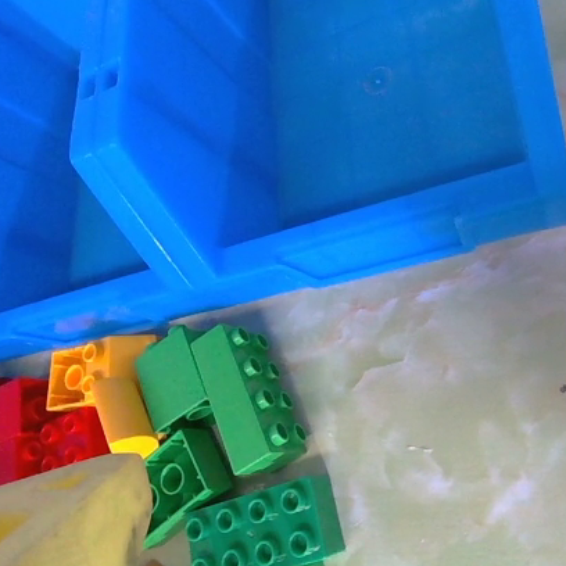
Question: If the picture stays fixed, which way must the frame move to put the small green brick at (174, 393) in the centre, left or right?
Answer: left

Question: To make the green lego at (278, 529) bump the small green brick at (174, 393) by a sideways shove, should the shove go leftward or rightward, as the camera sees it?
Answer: leftward

